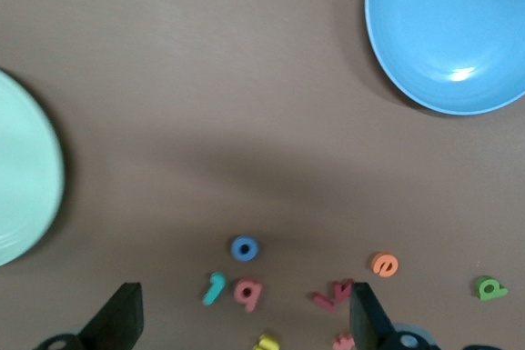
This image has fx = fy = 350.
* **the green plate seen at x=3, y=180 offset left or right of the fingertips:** left by 23.2 cm
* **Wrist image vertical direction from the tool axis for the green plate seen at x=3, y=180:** up
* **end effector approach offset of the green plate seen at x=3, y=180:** 15.6 cm
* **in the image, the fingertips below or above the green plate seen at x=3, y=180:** below
